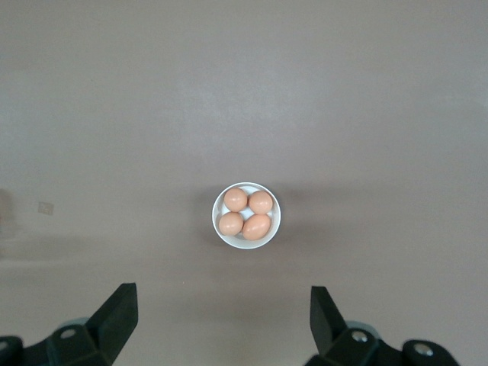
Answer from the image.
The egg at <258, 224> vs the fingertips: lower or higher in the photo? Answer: In the photo, the egg at <258, 224> appears higher than the fingertips.
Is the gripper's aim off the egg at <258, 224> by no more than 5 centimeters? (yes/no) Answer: No
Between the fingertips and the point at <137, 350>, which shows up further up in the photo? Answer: In the photo, the fingertips appear further up.
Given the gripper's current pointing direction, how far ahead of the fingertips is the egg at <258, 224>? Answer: Roughly 34 centimeters ahead of the tips.
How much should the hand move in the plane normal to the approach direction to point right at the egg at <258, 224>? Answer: Go 4 centimeters to the right and 5 centimeters down.
